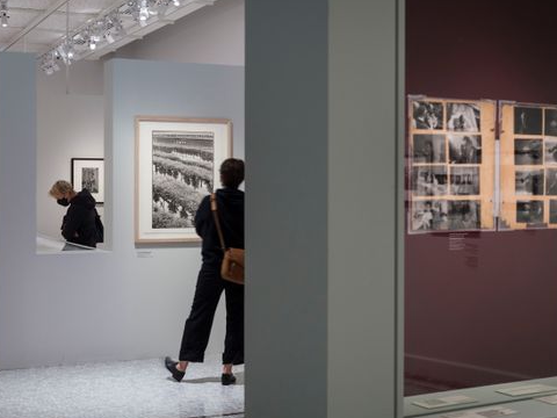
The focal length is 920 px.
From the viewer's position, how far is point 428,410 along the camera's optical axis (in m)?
3.49

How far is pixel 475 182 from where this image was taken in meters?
3.57

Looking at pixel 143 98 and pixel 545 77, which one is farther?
pixel 143 98

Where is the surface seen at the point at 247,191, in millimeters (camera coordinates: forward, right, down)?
(3489, -116, -68)

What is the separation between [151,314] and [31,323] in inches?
44.5

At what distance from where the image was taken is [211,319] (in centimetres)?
787

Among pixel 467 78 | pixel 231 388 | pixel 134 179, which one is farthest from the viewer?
pixel 134 179

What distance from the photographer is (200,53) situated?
14.7m

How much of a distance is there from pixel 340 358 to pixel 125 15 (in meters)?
12.6

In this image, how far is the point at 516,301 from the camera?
3825mm

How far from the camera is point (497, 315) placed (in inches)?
148

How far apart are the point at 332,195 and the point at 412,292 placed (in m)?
0.66

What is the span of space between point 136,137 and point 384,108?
6123mm

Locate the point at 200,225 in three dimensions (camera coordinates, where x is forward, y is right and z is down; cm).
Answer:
(770, -65, 14)

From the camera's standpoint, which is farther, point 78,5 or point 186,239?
point 78,5

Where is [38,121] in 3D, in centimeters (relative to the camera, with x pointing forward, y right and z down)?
(1564, -406, -148)

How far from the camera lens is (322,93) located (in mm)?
2965

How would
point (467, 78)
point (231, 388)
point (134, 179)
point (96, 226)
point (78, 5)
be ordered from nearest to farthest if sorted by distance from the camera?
point (467, 78) → point (231, 388) → point (134, 179) → point (96, 226) → point (78, 5)

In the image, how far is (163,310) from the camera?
9.01 m

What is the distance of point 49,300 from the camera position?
857 centimetres

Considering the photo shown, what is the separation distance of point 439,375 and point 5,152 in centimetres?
597

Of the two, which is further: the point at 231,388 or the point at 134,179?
the point at 134,179

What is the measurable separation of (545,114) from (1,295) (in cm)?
597
